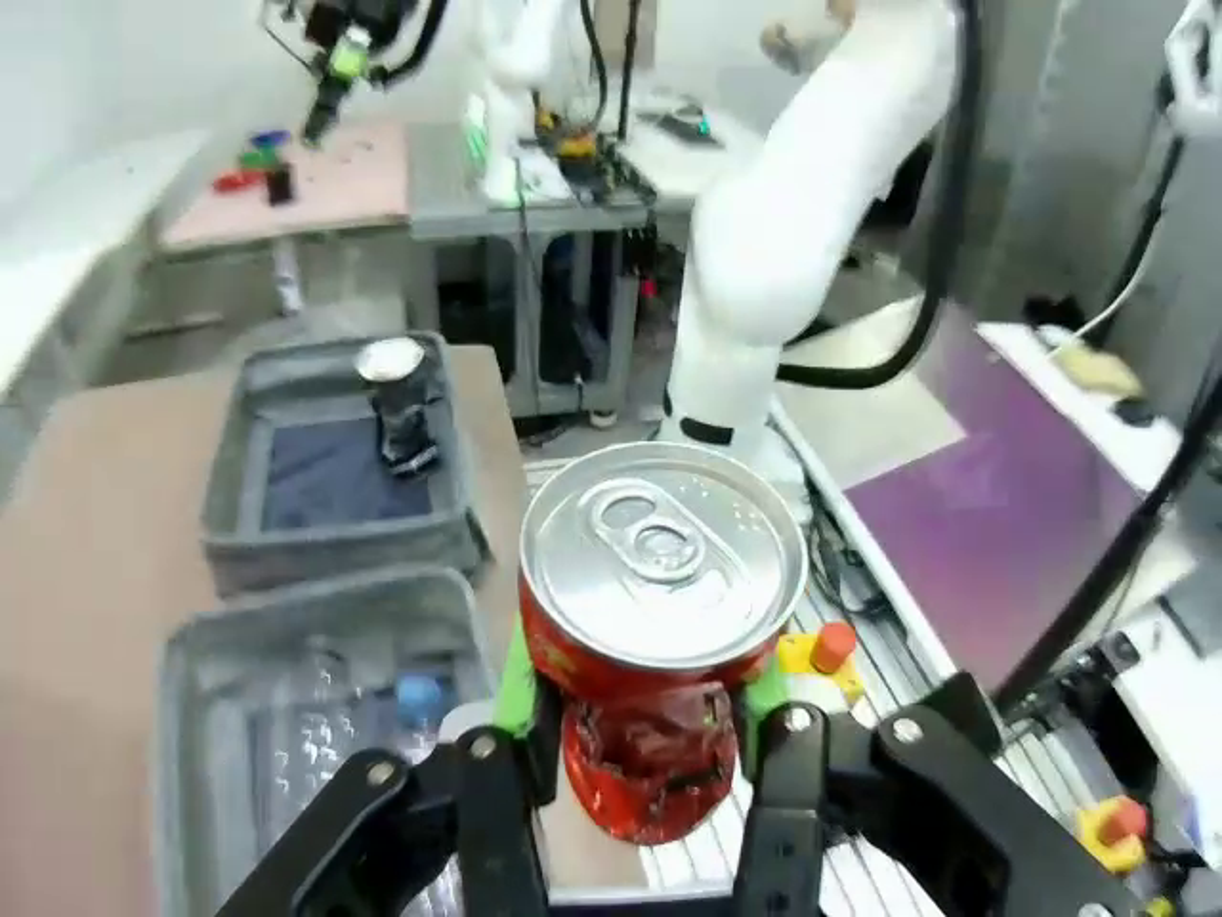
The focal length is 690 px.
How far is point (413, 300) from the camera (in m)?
1.736
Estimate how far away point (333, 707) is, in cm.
45.3
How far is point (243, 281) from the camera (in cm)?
263.7
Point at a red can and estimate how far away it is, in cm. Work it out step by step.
Position in the image: (663, 558)
Edge pixels: (520, 590), (752, 676)
Apparent size = √((752 - 520)² + (676 - 590)²) = 247 px
Real size ≈ 4.1 cm
Distance = focal length × real size / apparent size = 690 × 4.1 / 247 = 11.5 cm
